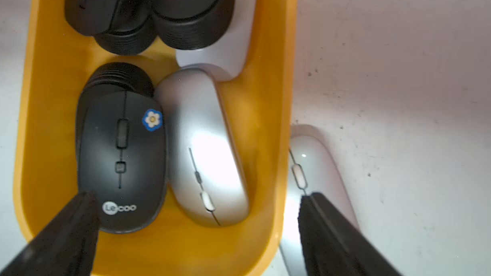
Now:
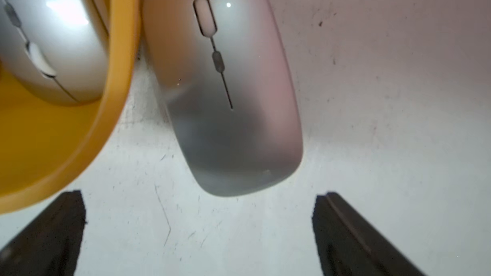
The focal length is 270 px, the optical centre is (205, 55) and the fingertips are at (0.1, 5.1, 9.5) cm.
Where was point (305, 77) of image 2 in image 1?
[363, 211]
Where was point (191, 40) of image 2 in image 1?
[292, 190]
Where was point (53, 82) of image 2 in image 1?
[210, 213]
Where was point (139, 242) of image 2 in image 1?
out of view
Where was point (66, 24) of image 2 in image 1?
[227, 183]
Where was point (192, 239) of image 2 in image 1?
out of view
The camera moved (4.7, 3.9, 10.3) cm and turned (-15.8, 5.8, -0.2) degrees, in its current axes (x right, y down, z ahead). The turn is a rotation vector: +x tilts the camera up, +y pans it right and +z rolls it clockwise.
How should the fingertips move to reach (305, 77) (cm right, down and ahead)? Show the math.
Same point in image 1: (363, 211)
Lens distortion: small, but non-square pixels can throw off triangulation
Estimated depth ~ 14.0 cm
Right of the camera = (x - centre x) * depth / focal length = (305 - 205) * 14.0 / 270 = 5.2 cm
Down from the camera = (y - centre y) * depth / focal length = (77 - 55) * 14.0 / 270 = 1.1 cm
Offset = (right, down, depth) - fingertips = (5.2, 1.1, 14.0) - (0.1, 5.1, 9.5) = (5.1, -4.0, 4.5) cm
Between the fingers? no
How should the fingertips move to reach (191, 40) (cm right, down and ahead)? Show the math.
Same point in image 1: (292, 190)
Lens distortion: small
Without the rotation = (292, 190) rotated by (15.8, -5.8, 0.2) degrees = (256, 104)
Disparity in x = 256 - 191 = 65 px
Pixels from centre = 256 - 205 = 51 px
Depth = (focal length * move right - pixels from centre * move ahead) / disparity = (270 * 4.7 - 51 * 10.3) / 65 = (1269 - 525.3) / 65 = 743.7 / 65 = 11.4 cm
Right of the camera = (x - centre x) * depth / focal length = (191 - 205) * 11.4 / 270 = -0.6 cm
Down from the camera = (y - centre y) * depth / focal length = (40 - 55) * 11.4 / 270 = -0.6 cm
Offset = (right, down, depth) - fingertips = (-0.6, -0.6, 11.4) - (0.1, 5.1, 9.5) = (-0.7, -5.7, 1.9) cm
Between the fingers? no
